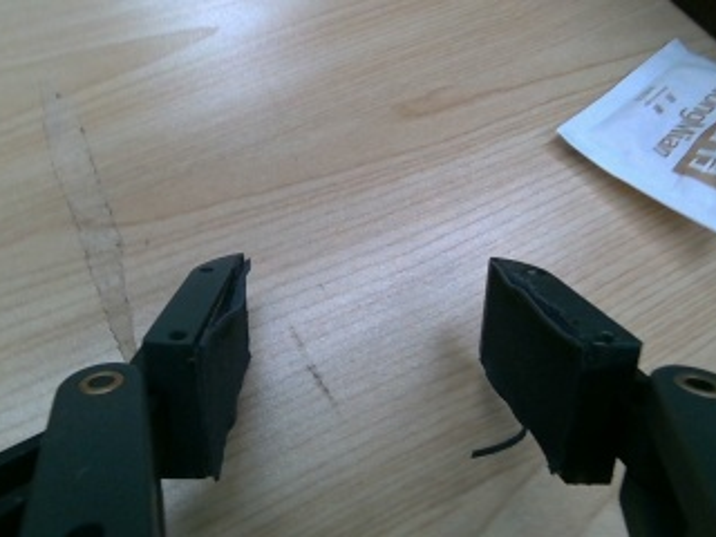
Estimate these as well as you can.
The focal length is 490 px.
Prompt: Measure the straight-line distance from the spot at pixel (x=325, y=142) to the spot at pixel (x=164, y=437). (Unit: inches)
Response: ~3.6 in

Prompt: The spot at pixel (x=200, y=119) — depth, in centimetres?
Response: ~13.3 cm

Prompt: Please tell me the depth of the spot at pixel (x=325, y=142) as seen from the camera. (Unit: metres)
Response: ~0.135 m

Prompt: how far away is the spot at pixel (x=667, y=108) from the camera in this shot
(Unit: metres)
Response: ~0.148 m

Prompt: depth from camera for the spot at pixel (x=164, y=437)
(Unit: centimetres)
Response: ~6.9 cm

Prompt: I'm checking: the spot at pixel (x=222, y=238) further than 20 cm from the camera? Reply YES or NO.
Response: NO

